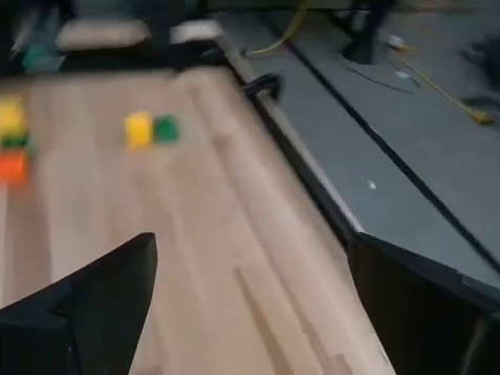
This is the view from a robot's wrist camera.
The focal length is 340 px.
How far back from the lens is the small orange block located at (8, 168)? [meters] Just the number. 0.396
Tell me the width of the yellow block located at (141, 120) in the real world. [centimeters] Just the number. 3.5
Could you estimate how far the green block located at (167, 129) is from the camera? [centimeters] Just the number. 48.4
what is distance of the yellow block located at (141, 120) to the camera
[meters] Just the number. 0.467
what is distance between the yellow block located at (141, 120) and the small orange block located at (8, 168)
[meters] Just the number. 0.171
